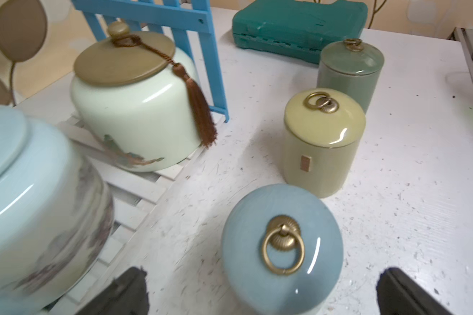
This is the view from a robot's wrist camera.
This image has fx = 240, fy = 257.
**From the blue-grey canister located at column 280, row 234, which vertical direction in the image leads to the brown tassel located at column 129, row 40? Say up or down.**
Up.

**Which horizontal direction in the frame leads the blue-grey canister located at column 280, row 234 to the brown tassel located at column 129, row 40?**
Left.

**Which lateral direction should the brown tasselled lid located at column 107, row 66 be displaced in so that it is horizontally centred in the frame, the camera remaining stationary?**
Right.

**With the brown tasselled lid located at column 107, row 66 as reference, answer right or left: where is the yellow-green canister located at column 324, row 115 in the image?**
Right.

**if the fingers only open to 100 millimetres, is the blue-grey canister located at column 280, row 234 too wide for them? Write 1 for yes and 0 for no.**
0

